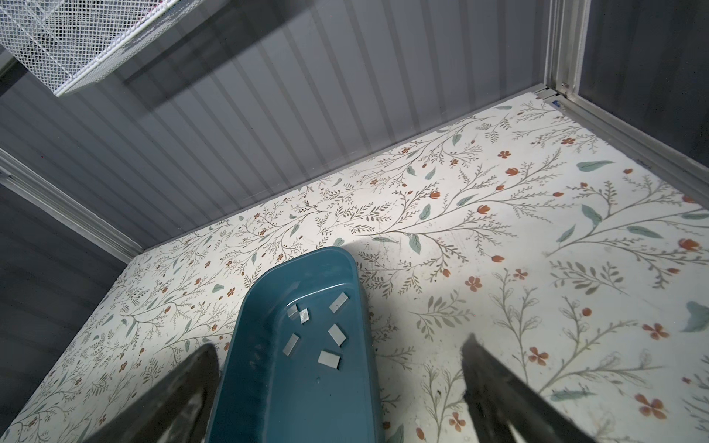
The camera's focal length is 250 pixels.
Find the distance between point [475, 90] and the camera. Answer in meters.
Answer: 0.493 meters
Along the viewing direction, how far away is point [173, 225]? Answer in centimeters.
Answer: 76.5 centimeters
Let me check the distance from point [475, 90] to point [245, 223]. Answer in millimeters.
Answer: 571 millimeters
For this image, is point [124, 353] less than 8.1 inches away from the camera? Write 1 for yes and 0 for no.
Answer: 0
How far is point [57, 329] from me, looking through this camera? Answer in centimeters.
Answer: 62.9 centimeters
